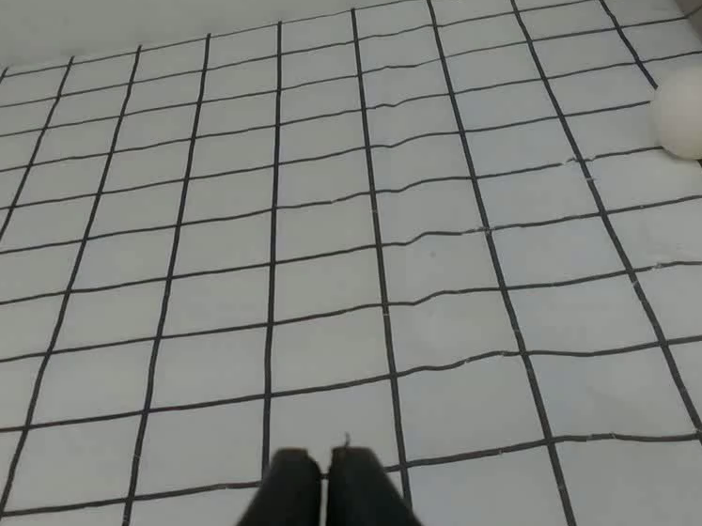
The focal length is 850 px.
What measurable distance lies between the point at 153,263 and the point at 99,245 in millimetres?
36

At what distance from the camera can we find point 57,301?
1.246ft

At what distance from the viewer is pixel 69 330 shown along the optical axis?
0.364 m

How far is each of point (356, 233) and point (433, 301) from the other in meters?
0.059

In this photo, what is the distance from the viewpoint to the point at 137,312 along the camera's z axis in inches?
14.40

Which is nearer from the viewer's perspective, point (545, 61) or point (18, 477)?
point (18, 477)

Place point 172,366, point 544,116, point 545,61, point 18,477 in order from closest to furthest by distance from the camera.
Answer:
1. point 18,477
2. point 172,366
3. point 544,116
4. point 545,61

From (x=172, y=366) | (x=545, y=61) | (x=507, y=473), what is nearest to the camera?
(x=507, y=473)

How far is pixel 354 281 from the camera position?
0.360 meters

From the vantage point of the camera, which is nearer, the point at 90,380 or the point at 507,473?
the point at 507,473

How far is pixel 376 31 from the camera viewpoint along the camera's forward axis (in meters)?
0.529

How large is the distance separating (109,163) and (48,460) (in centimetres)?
20.2

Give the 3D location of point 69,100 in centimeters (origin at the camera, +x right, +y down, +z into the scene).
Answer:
(-17.6, -10.2, 52.7)

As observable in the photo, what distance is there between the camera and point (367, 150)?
1.422ft

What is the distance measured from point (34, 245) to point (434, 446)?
23.6cm

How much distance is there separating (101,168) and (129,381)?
0.169 m

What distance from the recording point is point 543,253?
1.165ft

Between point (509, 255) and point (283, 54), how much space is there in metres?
0.235

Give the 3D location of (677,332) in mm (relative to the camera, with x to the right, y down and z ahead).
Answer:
(117, 25, 312)

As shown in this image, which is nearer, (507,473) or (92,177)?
(507,473)

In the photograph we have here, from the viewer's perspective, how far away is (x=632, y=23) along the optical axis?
486mm

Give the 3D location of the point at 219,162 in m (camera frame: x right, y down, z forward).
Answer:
(-0.069, -0.053, 0.446)

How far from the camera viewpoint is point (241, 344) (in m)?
0.341
